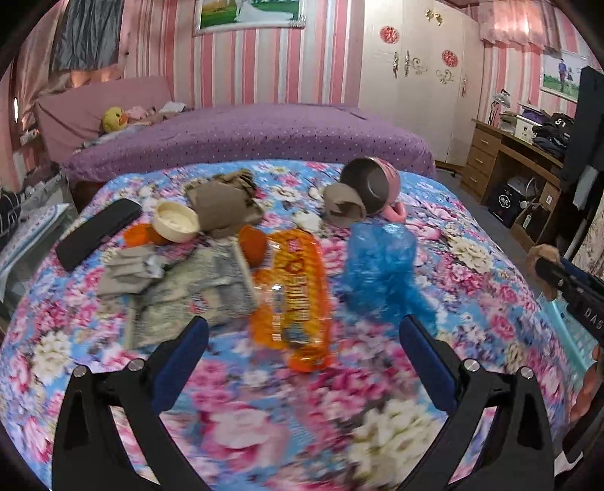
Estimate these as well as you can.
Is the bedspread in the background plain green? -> No, the bedspread is purple with a pattern.
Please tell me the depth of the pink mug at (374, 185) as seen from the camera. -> roughly 11.2 inches
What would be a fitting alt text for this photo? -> A gripper reaches toward assorted items on a flowery tabletop in a bedroom with striped walls.
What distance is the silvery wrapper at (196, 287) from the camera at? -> roughly 7.2 inches
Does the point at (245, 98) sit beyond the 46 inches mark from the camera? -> yes
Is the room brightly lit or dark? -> Brightly lit
